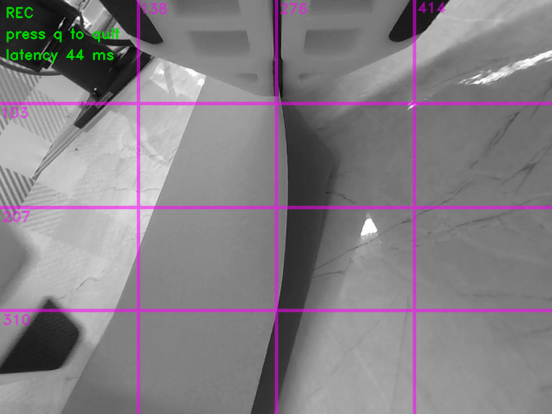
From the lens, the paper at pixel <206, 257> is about 0.106 m away.
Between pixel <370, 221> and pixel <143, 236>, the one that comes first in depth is pixel <370, 221>.
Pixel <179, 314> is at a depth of 0.104 m.
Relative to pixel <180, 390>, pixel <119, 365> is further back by 0.027 m.
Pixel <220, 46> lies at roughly 0.071 m from the camera.
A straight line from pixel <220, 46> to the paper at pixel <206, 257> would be 0.062 m long.
